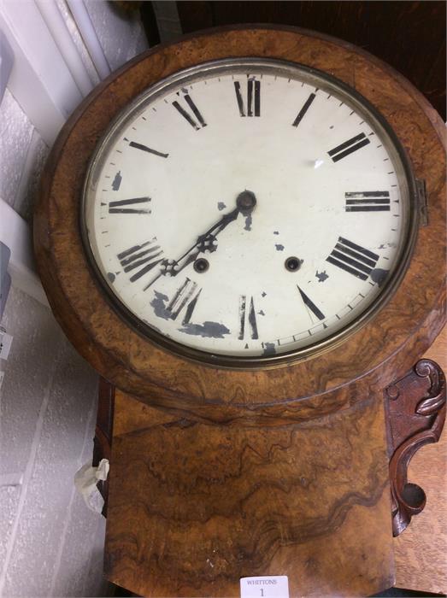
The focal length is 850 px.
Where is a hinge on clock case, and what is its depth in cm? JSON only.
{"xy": [422, 202], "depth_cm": 77.5}
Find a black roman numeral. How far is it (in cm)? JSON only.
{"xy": [353, 258], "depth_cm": 77.4}
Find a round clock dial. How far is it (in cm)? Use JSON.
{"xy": [249, 210], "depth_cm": 79.6}
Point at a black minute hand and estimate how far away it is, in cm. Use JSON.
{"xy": [213, 231], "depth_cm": 79.4}
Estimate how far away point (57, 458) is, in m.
0.98
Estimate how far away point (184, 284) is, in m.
0.78
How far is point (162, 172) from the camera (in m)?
0.81
